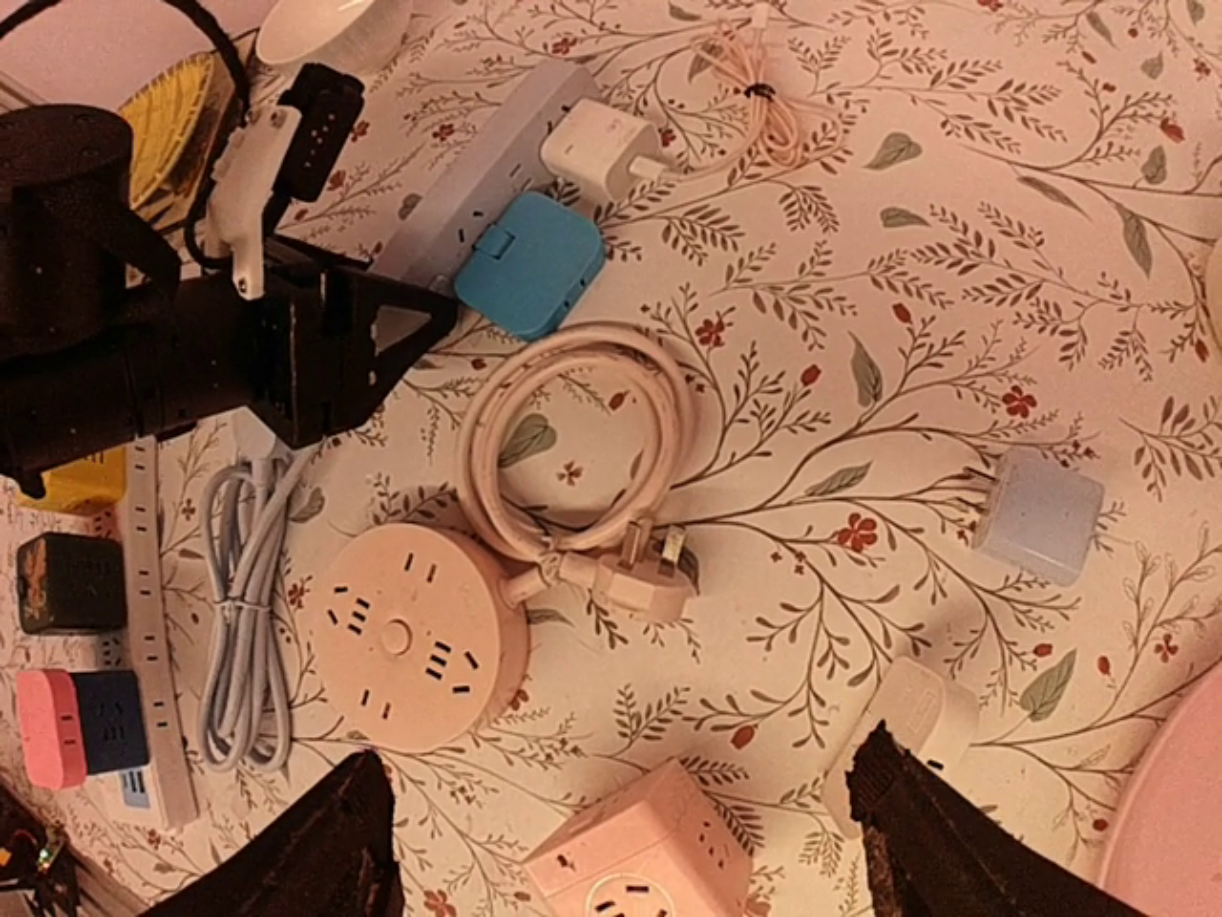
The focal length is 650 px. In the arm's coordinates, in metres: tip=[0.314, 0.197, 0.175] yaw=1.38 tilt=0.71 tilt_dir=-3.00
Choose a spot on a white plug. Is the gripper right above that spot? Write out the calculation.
White plug: pixel (604, 148)
Spot straight below the gripper: (733, 672)
Gap right in the picture: about -0.040 m
Gap up in the picture: about 0.234 m
Picture right, in the arm's axes = (cos(yaw), sin(yaw)) = (cos(1.38), sin(1.38)) = (0.190, 0.982)
Picture up, in the arm's axes = (-sin(yaw), cos(yaw)) = (-0.982, 0.190)
Move = gap right * picture right + gap up * picture up = -0.040 * (0.190, 0.982) + 0.234 * (-0.982, 0.190) = (-0.237, 0.005) m
Goal = tip + move = (0.314, 0.197) + (-0.237, 0.005) = (0.077, 0.202) m
Distance to move = sqrt((-0.237)^2 + 0.005^2) = 0.237 m
Lined up (within 0.02 m)? 0.237 >= 0.02, so no
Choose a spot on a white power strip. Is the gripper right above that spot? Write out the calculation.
White power strip: pixel (499, 167)
Spot straight below the gripper: (733, 672)
Gap right in the picture: about -0.089 m
Gap up in the picture: about 0.226 m
Picture right, in the arm's axes = (cos(yaw), sin(yaw)) = (cos(1.38), sin(1.38)) = (0.190, 0.982)
Picture up, in the arm's axes = (-sin(yaw), cos(yaw)) = (-0.982, 0.190)
Move = gap right * picture right + gap up * picture up = -0.089 * (0.190, 0.982) + 0.226 * (-0.982, 0.190) = (-0.239, -0.044) m
Goal = tip + move = (0.314, 0.197) + (-0.239, -0.044) = (0.075, 0.153) m
Distance to move = sqrt((-0.239)^2 + (-0.044)^2) = 0.243 m
Lined up (within 0.02 m)? 0.243 >= 0.02, so no
